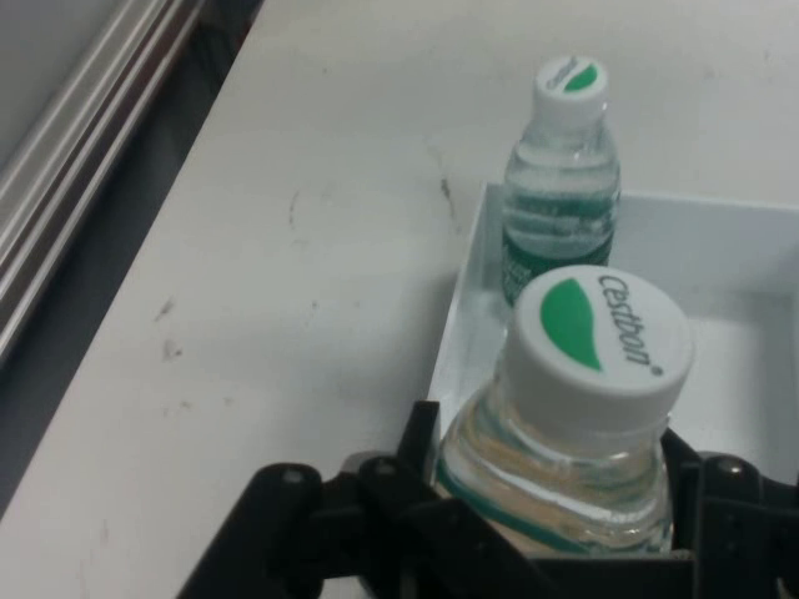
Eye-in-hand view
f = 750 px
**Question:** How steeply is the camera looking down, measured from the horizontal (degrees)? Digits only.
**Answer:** 53

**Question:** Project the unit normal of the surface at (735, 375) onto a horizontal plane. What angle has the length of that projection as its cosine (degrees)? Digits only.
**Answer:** 89

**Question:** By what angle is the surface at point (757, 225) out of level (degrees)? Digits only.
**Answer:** 89

